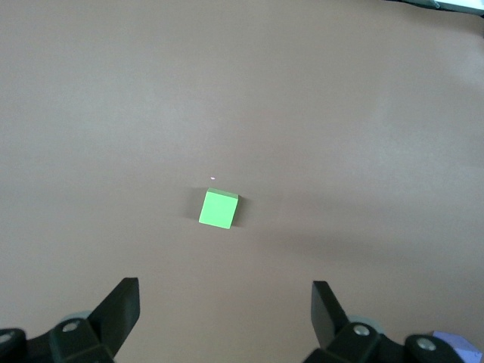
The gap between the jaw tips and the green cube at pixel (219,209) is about 39.6 centimeters.
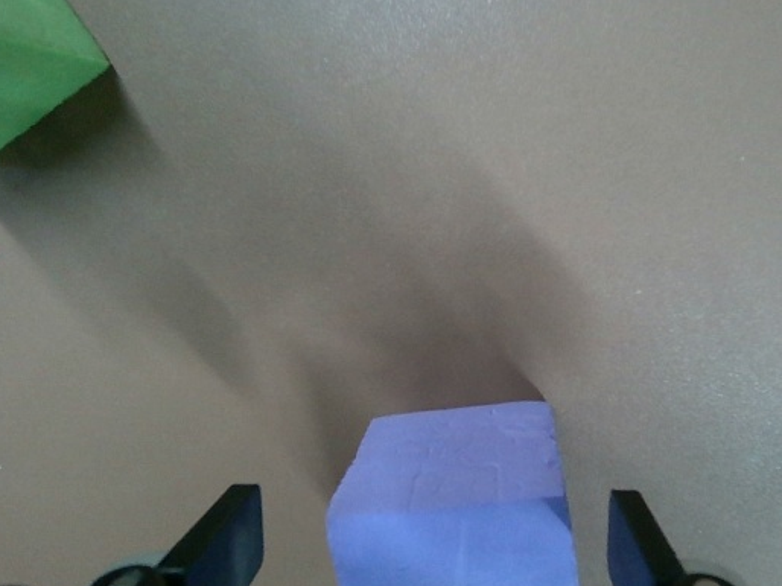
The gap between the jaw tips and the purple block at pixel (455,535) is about 2.7 centimeters.
